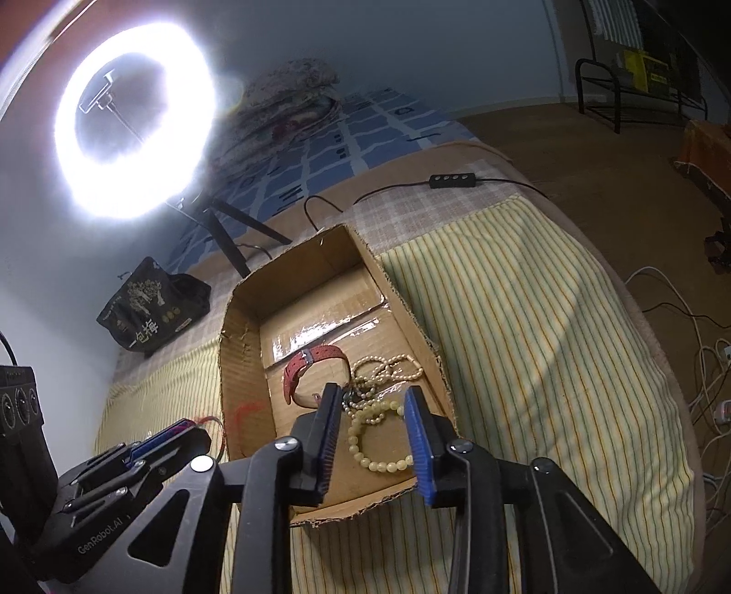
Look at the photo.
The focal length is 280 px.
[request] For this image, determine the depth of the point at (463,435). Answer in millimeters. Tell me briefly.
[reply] From the lens, the point at (463,435) is about 192 mm away.
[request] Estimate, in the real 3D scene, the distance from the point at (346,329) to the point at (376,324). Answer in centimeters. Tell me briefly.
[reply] The Euclidean distance from the point at (346,329) to the point at (376,324) measures 3.2 cm.
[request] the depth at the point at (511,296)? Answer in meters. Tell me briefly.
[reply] The point at (511,296) appears at a camera distance of 0.234 m.
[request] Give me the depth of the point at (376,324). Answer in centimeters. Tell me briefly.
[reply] From the viewpoint of this photo, the point at (376,324) is 27.7 cm away.
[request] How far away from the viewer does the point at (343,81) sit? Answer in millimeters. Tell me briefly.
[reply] From the viewpoint of this photo, the point at (343,81) is 1055 mm away.
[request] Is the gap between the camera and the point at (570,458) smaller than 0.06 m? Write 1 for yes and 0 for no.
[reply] 0
